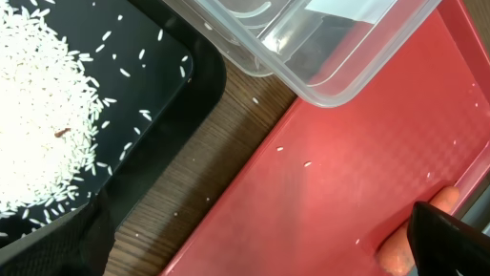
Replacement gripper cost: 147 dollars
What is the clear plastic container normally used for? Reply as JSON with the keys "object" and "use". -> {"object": "clear plastic container", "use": "holding or storing food or small items"}
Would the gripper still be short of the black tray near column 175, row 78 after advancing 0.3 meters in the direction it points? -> No.
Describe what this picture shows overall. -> A black tray holding a pile of white, rice-like grains sits on the left, and a red tray with a few loose grains and an orange object is on the right. A clear plastic container is at the top, partly over the red tray. Dark gripper fingers show at the lower corners.
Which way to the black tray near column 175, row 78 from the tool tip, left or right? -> Left.
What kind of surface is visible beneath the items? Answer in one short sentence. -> They are on a brown surface with a wood-grain look.
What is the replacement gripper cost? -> 147 dollars
